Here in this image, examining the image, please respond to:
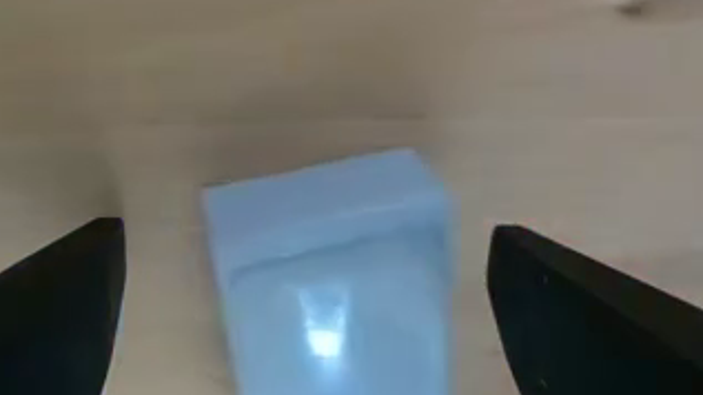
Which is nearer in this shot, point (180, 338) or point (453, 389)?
point (180, 338)

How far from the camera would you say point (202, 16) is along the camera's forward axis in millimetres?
97

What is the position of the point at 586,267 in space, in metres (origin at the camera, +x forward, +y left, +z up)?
(0.095, -0.028, -0.008)

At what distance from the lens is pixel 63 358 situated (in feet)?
0.260

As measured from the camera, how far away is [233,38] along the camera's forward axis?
0.328 ft

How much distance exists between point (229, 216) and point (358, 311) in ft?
0.077

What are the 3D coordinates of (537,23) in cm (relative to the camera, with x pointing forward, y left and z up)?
(11.5, -2.8, 2.7)

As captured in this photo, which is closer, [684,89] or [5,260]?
[5,260]

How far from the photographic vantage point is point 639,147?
0.135m

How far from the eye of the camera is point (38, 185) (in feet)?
0.337

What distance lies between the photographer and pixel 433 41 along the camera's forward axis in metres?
0.111

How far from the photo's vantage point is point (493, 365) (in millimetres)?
155

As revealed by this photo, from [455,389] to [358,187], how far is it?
6.5 cm

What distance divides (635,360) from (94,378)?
0.063 meters

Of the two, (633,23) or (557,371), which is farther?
(633,23)

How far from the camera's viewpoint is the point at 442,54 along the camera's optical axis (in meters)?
0.112

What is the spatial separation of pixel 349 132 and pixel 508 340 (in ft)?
0.125
